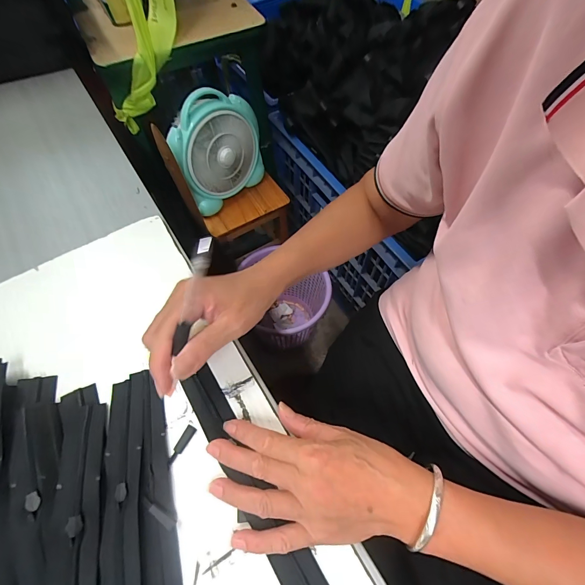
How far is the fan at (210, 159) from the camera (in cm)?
76.4
